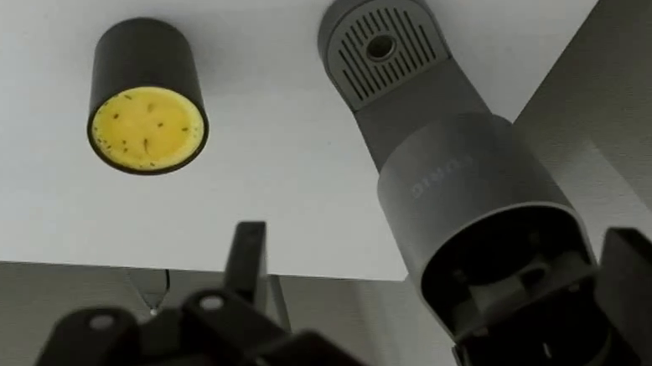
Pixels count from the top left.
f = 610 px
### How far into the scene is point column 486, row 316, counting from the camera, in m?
Its depth is about 0.360 m.

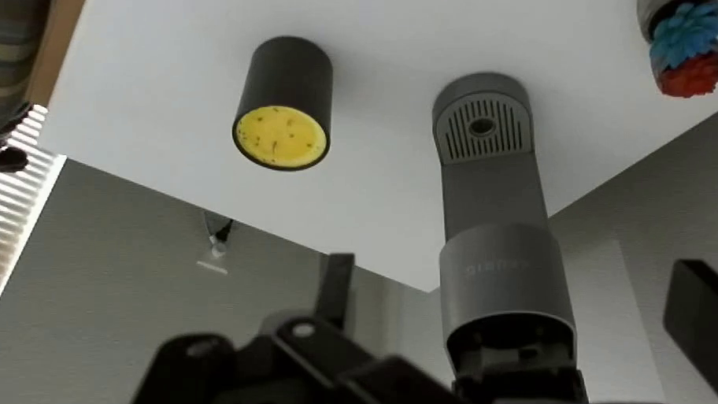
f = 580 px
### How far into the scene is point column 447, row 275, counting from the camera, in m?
Its depth is about 0.479 m.

